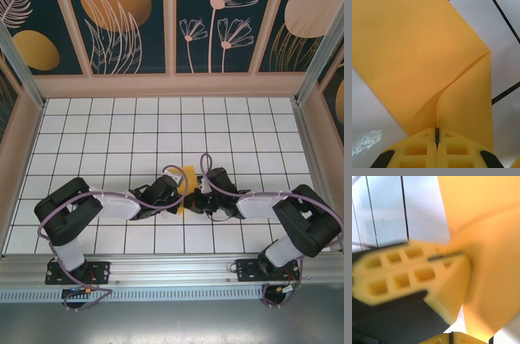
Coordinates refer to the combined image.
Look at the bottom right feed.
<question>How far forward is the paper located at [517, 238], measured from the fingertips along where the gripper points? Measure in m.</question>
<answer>0.012 metres.</answer>
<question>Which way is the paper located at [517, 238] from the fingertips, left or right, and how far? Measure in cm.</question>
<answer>Right 3.0 centimetres.</answer>
